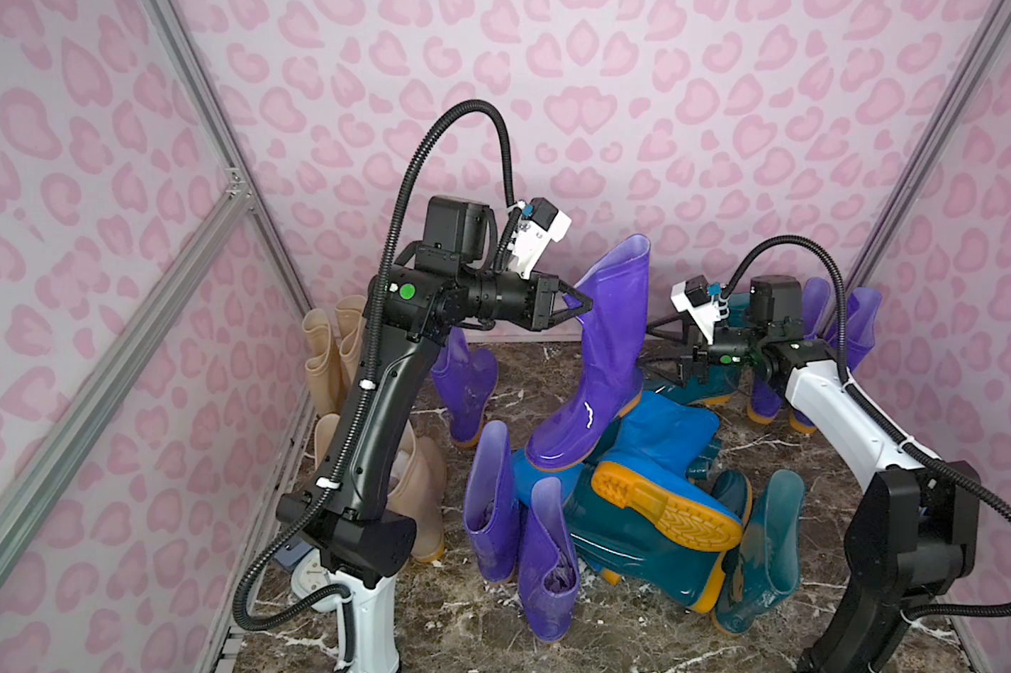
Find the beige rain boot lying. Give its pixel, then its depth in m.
(326, 425), 0.767 m
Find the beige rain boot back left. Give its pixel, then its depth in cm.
(323, 365), 83.8 cm
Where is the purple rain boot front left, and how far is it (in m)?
(492, 517), 0.665 m
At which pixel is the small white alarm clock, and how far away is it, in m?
(310, 572), 0.867 m
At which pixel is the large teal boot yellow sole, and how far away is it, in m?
(617, 545), 0.826 m
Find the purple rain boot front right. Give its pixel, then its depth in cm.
(546, 544), 65.0 cm
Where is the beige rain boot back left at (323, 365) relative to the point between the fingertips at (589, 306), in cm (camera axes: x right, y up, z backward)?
-40.7, -7.0, -16.3
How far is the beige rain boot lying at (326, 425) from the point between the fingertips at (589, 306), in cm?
41.5
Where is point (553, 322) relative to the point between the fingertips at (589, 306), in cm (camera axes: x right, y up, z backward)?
-4.6, -2.5, 3.8
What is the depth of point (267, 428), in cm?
107.1
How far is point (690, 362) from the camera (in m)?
0.735
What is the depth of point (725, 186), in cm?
99.3
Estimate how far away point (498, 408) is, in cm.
111.3
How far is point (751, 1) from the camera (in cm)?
77.6
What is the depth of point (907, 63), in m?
0.828
